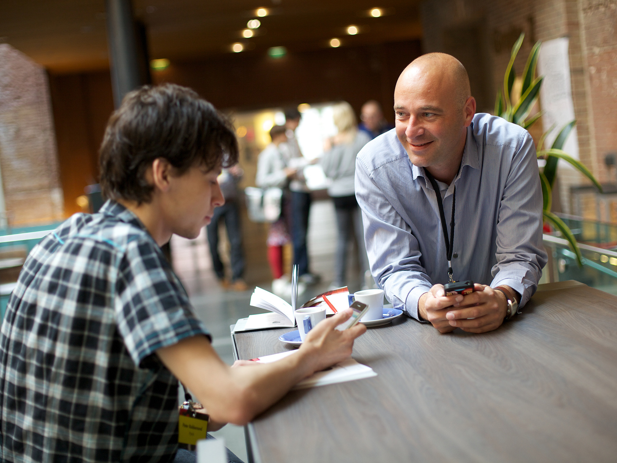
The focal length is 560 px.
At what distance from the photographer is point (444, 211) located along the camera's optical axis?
1.88 metres

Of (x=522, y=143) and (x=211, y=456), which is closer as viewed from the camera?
(x=211, y=456)

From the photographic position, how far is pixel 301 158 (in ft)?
19.7

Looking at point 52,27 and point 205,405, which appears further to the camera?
point 52,27

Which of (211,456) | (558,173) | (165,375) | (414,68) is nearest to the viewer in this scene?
(211,456)

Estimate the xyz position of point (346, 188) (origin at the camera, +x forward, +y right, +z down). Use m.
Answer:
(5.42, 0.37, -0.42)

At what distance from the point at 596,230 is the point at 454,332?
210cm

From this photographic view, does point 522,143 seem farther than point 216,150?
Yes

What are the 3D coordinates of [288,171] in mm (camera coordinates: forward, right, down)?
(5805, -208, -621)

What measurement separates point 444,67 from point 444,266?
66 cm

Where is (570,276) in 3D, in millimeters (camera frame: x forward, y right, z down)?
(2945, 1388, 237)

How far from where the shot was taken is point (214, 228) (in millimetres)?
6180

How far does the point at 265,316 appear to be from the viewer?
183 centimetres

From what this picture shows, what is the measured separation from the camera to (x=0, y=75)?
19.1 ft

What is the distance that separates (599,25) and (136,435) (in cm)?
607

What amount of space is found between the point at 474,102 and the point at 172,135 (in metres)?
1.18

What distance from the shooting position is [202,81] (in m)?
12.9

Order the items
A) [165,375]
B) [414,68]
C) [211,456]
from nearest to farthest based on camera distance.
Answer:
[211,456] → [165,375] → [414,68]

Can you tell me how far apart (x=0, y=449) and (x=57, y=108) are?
12005 millimetres

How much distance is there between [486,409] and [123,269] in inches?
27.9

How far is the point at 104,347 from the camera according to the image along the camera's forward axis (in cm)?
103

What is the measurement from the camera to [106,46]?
9812 millimetres

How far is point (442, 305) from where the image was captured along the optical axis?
1.42 meters
